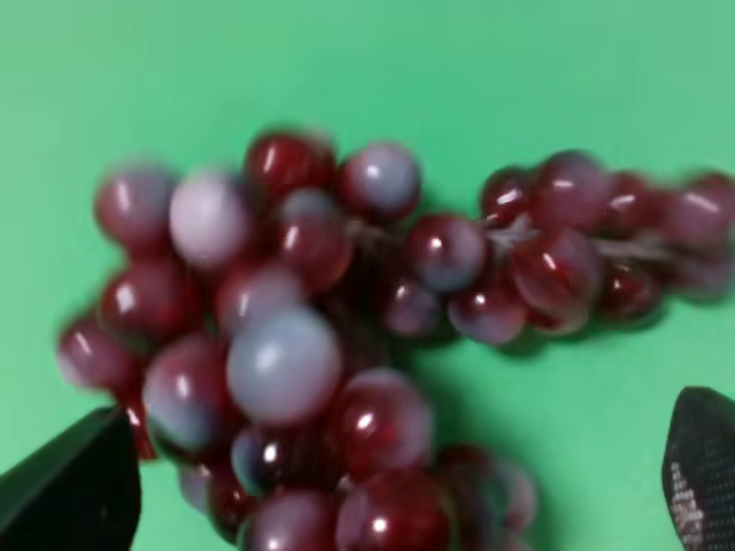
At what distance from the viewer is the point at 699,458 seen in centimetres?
9.8

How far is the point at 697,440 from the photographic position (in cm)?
10.1

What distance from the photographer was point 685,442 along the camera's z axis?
0.103m

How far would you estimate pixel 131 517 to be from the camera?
0.083 meters

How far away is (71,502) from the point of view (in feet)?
0.277
